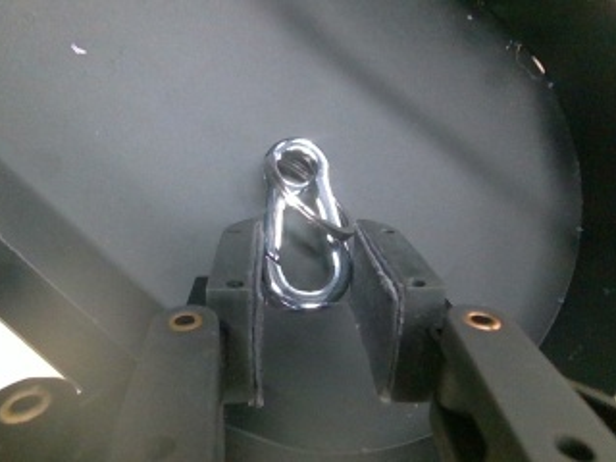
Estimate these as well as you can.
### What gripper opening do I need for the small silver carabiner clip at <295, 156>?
Approximately 2.2 centimeters.

